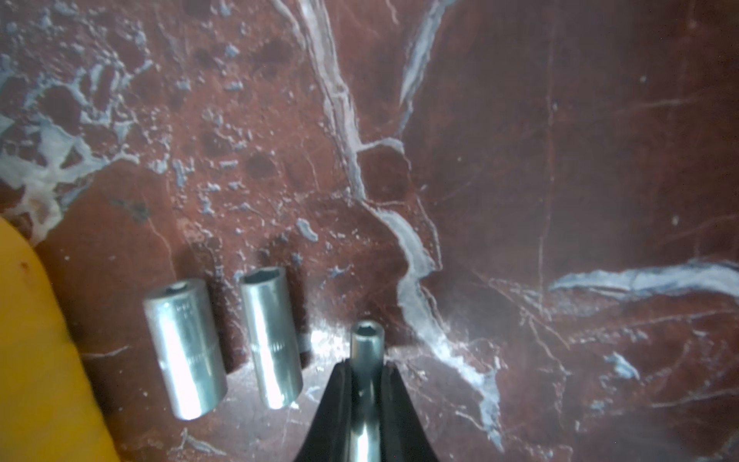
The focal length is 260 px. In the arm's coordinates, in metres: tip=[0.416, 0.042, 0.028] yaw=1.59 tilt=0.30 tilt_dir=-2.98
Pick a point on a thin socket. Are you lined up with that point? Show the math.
Thin socket: pixel (367, 340)
Spot straight below the gripper: (365, 375)
Gap right in the picture ~ 0.001 m
Gap up in the picture ~ 0.018 m
Picture right, in the arm's axes = (cos(yaw), sin(yaw)) = (cos(1.59), sin(1.59)) = (-0.019, 1.000)
Picture up, in the arm's axes = (-sin(yaw), cos(yaw)) = (-1.000, -0.019)
Move = gap right * picture right + gap up * picture up = 0.001 * (-0.019, 1.000) + 0.018 * (-1.000, -0.019) = (-0.018, 0.001) m
Goal = tip + move = (0.416, 0.042) + (-0.018, 0.001) = (0.398, 0.043) m
Distance to move = sqrt((-0.018)**2 + 0.001**2) = 0.018 m
Lined up (within 0.02 m)? 0.018 < 0.02, so yes
